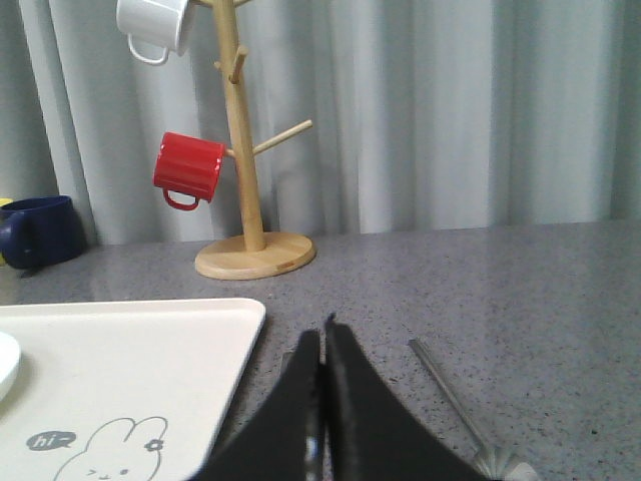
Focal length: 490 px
How far above or below the gripper's pointing line is the spoon seen at x=495, y=461 in the wrist camera image?
Down: 14.5 cm
Required end-effector translation to the tray seen at x=121, y=393?
Left: 14.8 cm, down: 16.9 cm and forward: 19.9 cm
side-to-side offset of the spoon seen at x=495, y=461 from fingertips
Right: 9.4 cm
Is the spoon seen at x=495, y=461 beyond where the jaws end up after a 5.9 cm advance along their pointing direction?
Yep
